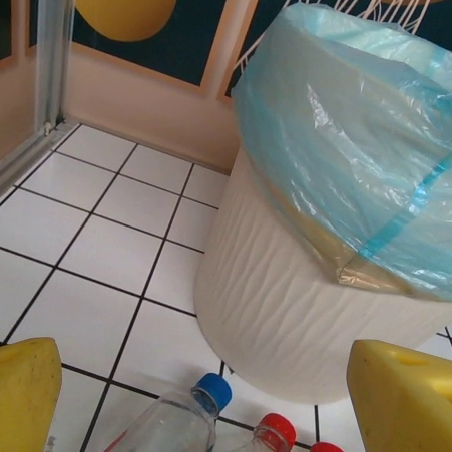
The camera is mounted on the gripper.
1. Which edge of the red cap near (278,429), left or right as the camera sees it, should a person grab to hold it at the end nearest the gripper?
left
2. Which side of the blue-capped bottle near (170,434), right or left, should a spoon go if it must sit between the blue-capped bottle near (170,434) and the red cap near (278,429) in the picture?
right
